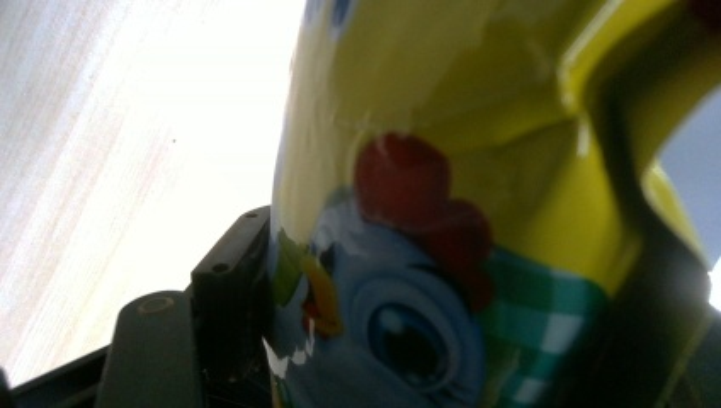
the point at 111,240 z distance from camera = 192 mm
greater camera distance (the point at 63,317, the point at 82,70) = the point at 63,317
range to the point at 138,308 = 75 mm
distance camera to the point at 208,191 = 239 mm
range to the point at 254,85 = 231 mm
estimated depth of the point at 193,119 = 204 mm
the point at 138,308 → the point at 82,70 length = 118 mm
